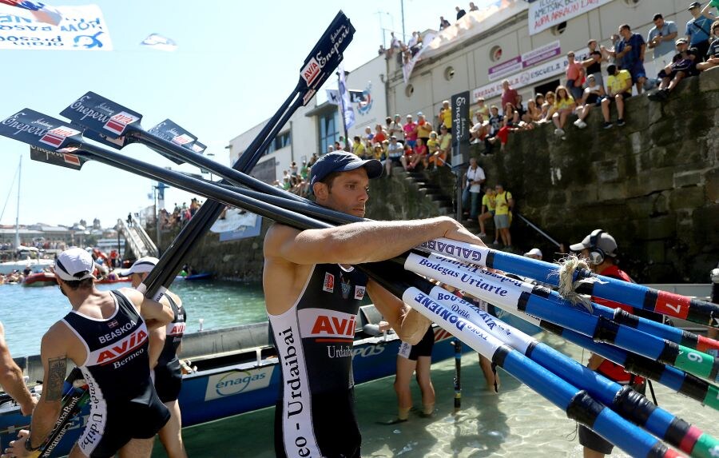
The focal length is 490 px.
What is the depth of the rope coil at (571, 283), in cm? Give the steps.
Edge pixels: (572, 255), (575, 305)
True span ≈ 15.2 cm
Apparent span = sqrt((575 - 572)^2 + (305 - 255)^2) = 50 px
Depth = focal length * true span / apparent span = 490 * 15.2 / 50 = 149.0 cm
